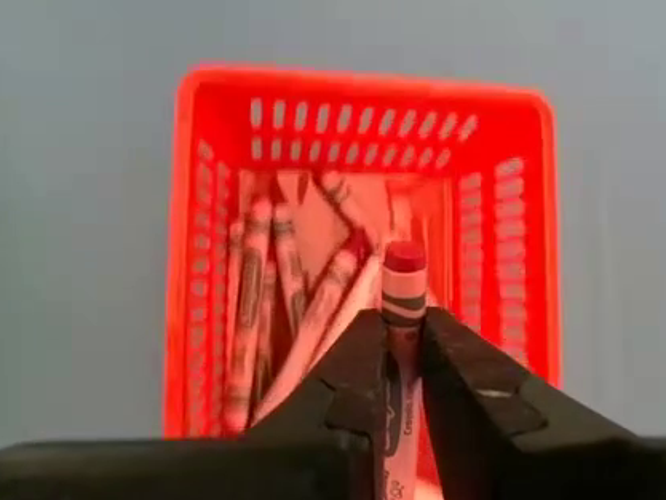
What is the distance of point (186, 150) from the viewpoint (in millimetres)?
141

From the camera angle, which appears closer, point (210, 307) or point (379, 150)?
point (210, 307)

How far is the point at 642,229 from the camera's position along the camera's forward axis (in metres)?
0.224

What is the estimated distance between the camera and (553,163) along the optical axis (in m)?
0.156

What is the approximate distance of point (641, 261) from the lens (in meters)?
0.223

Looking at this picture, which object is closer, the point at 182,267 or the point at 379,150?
the point at 182,267

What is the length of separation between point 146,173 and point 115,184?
12mm

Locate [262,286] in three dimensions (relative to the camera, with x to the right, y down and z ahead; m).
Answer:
(-0.024, 0.013, 0.181)

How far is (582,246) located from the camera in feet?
0.721

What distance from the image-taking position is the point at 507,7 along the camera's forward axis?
0.224 m

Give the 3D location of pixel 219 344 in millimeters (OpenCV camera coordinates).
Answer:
(-37, 31, 172)

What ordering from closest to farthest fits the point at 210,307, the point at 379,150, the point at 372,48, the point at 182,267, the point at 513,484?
the point at 513,484 < the point at 182,267 < the point at 210,307 < the point at 379,150 < the point at 372,48

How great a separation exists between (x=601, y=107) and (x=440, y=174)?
88 mm

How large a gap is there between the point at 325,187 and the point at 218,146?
4.5 centimetres

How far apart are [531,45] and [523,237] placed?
10.7cm

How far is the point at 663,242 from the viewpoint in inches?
8.88

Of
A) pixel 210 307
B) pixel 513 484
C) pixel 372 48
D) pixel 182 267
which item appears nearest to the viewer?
pixel 513 484

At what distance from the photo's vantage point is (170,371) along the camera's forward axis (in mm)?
137

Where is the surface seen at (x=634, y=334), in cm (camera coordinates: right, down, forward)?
(13.2, 3.7, 22.0)

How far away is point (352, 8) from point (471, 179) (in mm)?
88

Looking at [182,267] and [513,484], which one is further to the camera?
[182,267]

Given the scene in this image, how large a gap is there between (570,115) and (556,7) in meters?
0.050

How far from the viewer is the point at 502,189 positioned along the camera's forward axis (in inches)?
6.96
